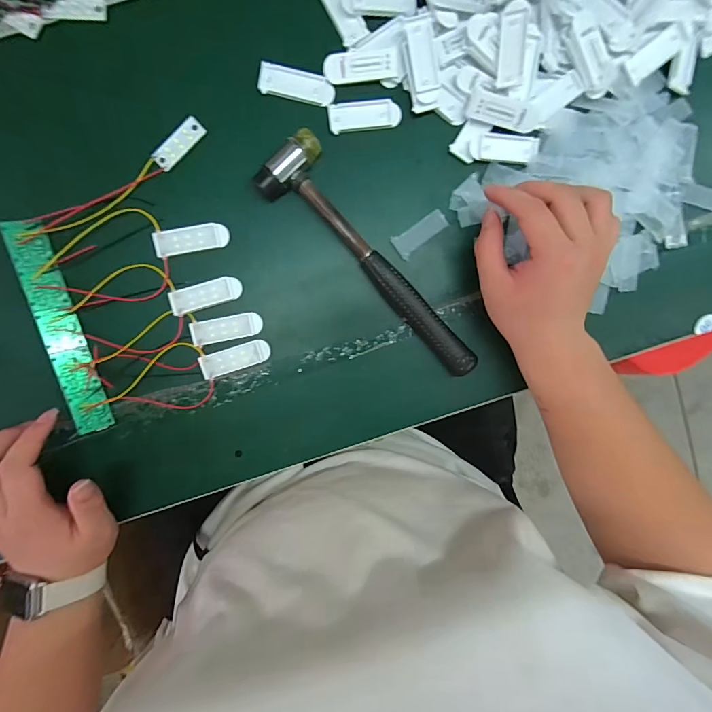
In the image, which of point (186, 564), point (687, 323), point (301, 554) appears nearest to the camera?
point (301, 554)

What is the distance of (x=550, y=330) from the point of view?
286 mm

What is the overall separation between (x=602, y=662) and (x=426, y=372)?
21.8 cm

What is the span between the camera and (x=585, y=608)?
0.205 metres

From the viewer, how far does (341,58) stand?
304 mm

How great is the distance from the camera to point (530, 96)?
311 mm

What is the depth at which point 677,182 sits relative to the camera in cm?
33.2

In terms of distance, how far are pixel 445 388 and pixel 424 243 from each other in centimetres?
12.9

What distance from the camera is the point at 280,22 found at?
1.009 ft

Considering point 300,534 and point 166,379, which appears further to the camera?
point 166,379

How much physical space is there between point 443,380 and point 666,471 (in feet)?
0.577

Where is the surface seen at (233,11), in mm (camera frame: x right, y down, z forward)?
(-96, -268, 303)

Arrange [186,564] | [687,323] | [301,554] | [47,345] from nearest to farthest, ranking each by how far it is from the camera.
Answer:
1. [301,554]
2. [47,345]
3. [687,323]
4. [186,564]

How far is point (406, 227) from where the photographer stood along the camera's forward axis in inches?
13.06

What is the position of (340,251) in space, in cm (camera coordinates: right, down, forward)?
(-1.4, -9.0, 33.5)

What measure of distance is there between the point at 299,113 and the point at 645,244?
0.315 metres

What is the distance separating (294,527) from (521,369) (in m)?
0.224

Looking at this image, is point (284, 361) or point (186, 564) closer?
point (284, 361)

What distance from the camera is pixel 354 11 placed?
303mm

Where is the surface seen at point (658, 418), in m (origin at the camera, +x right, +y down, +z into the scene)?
(0.923, 0.192, 1.185)

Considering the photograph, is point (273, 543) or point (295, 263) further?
point (295, 263)

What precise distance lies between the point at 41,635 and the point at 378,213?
0.430 meters

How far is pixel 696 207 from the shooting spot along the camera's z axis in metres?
0.341
